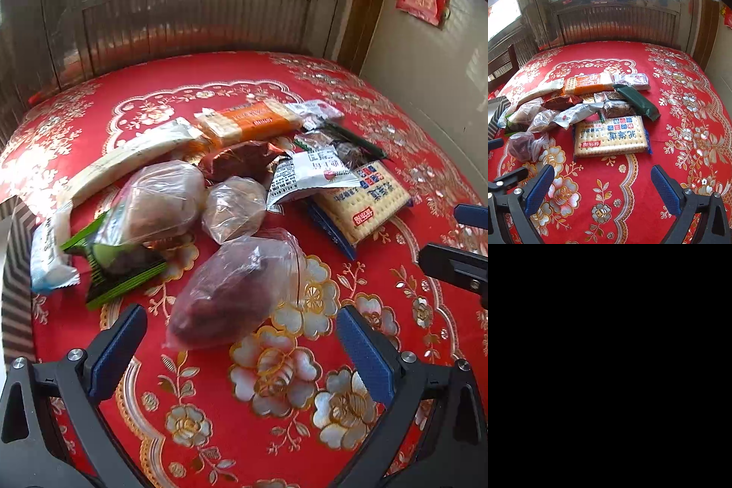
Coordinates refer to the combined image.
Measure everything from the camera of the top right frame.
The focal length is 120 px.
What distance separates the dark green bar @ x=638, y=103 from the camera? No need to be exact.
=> 20 centimeters
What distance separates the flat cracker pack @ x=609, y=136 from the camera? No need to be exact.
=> 18 centimeters
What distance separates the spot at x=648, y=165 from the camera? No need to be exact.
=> 17 centimeters
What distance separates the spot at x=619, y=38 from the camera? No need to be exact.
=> 52 centimeters
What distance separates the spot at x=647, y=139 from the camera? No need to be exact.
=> 17 centimeters
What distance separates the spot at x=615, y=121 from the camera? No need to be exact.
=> 19 centimeters
